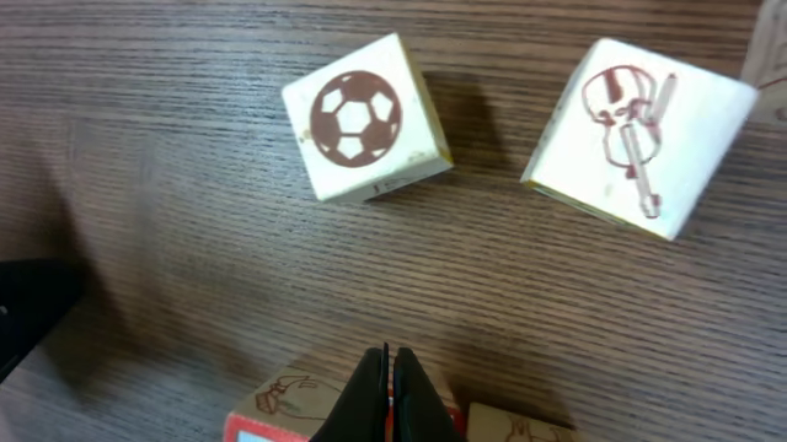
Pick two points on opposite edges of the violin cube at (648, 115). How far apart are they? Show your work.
True size ≈ 3.1 cm
Endpoints: (603, 216), (675, 59)
Size in pixels = √((675 - 603)² + (216 - 59)²) = 173 px
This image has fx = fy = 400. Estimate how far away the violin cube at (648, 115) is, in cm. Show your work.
Distance = focal length × true size / size in pixels = 400 × 3.1 / 173 = 7.2 cm
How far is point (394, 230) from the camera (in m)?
0.12
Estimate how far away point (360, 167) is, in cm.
8.8
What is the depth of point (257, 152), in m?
0.13
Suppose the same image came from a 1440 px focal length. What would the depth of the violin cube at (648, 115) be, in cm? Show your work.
Distance = focal length × true size / size in pixels = 1440 × 3.1 / 173 = 25.8 cm
